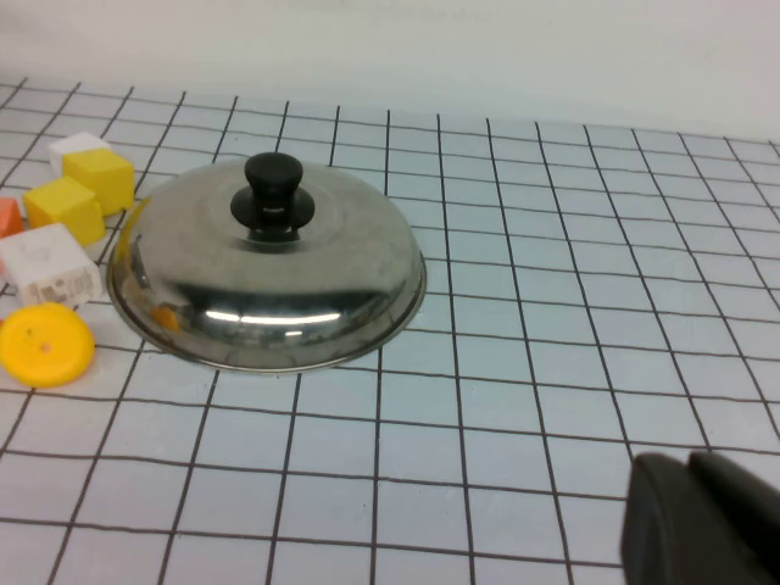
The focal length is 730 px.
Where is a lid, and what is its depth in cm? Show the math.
Position in the image: (290, 271)
Edge pixels: (112, 298), (412, 234)
Size in pixels = √((412 − 112)² + (298 − 234)²) = 307 px
Real size ≈ 21.1 cm
Distance = focal length × real size / size in pixels = 730 × 21.1 / 307 = 50.2 cm
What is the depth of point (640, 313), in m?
0.538
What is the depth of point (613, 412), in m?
0.462
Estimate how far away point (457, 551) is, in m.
0.374
